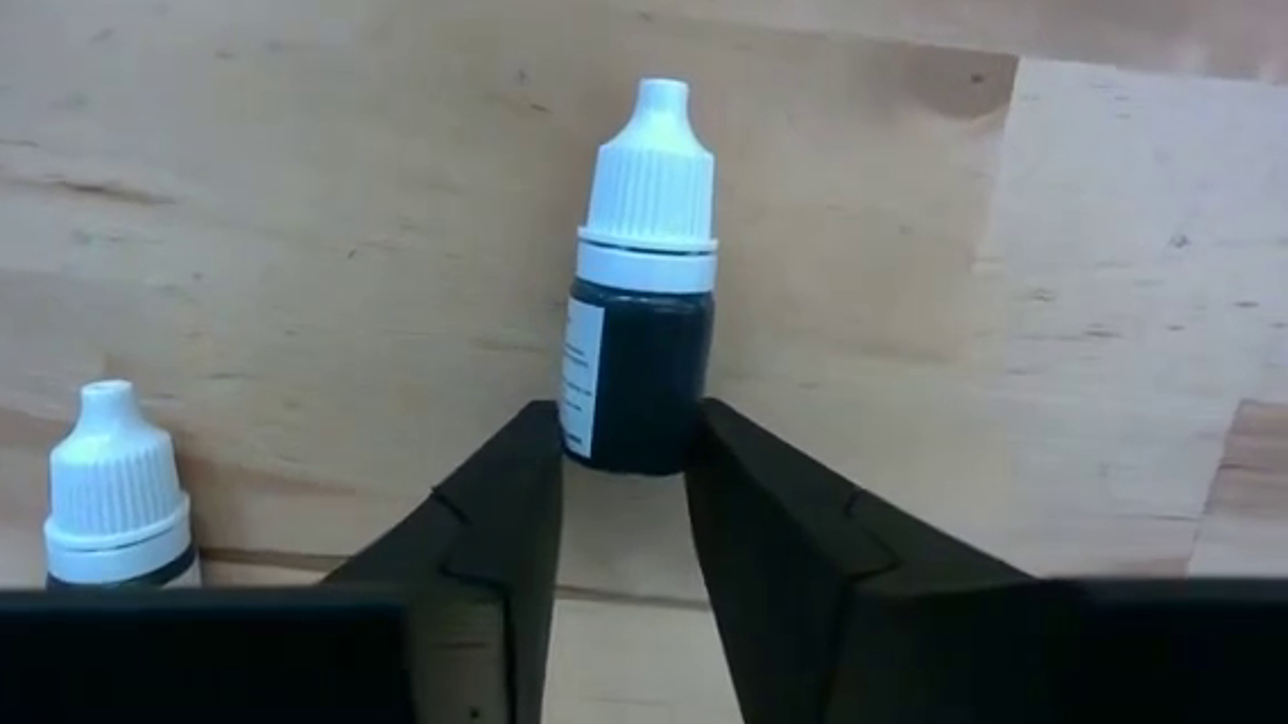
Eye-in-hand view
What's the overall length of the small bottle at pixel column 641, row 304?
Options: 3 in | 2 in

2 in

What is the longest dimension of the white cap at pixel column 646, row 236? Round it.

1 in

